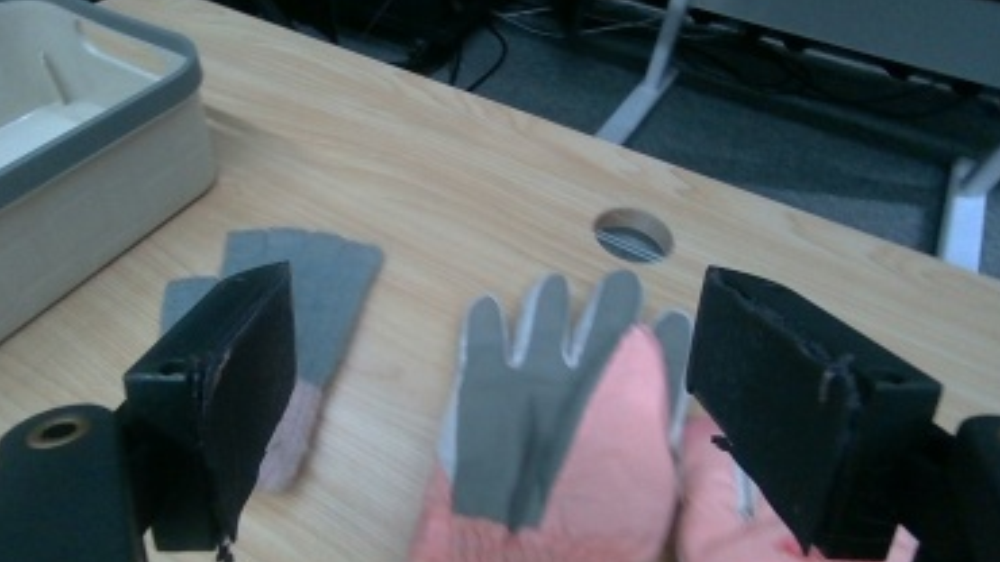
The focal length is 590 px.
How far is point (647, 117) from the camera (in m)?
1.52
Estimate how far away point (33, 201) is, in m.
0.28
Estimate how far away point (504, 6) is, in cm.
191.8
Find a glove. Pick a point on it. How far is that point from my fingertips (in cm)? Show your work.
Where the fingertips would meet: at (480, 309), depth ≈ 11.2 cm
Glove: at (547, 498), depth ≈ 21.8 cm
Ahead = object depth - fingertip depth = 21.8 - 11.2 = 10.6 cm
Right of the fingertips ≈ 3.3 cm
Down from the fingertips ≈ 7.7 cm
Distance = sqrt(ahead^2 + right^2 + down^2) = sqrt(10.6^2 + 3.3^2 + 7.7^2) = 13.5 cm
